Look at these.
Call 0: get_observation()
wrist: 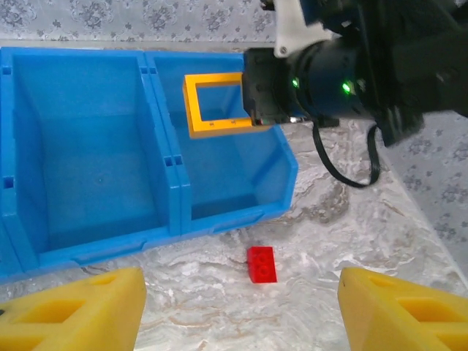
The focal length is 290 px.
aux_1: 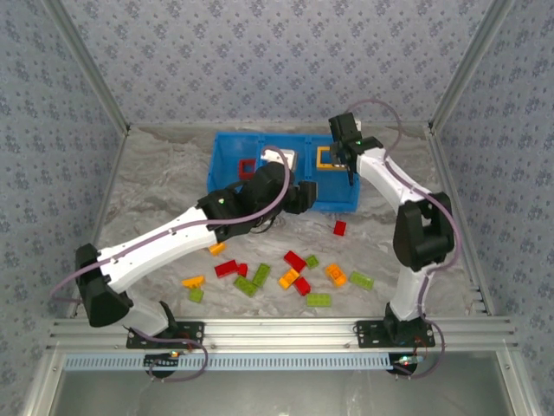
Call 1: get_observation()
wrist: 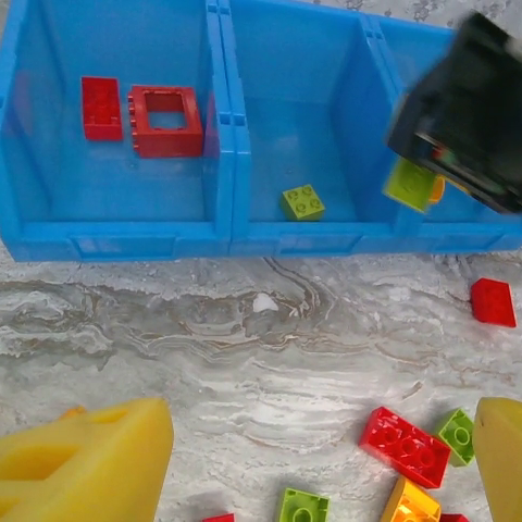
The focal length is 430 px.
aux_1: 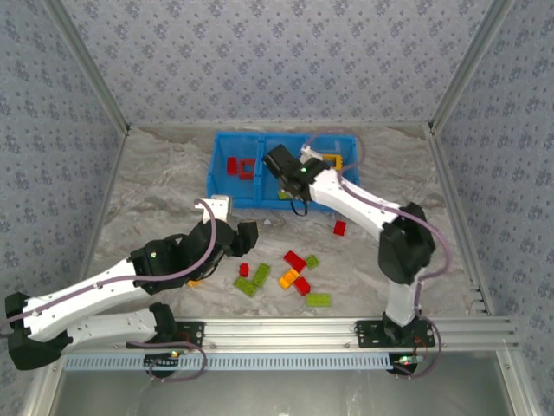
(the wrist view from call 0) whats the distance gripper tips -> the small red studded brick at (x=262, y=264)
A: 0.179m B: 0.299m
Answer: B
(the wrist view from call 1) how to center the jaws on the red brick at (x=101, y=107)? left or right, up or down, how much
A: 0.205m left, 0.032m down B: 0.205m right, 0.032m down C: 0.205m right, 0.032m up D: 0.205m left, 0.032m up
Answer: D
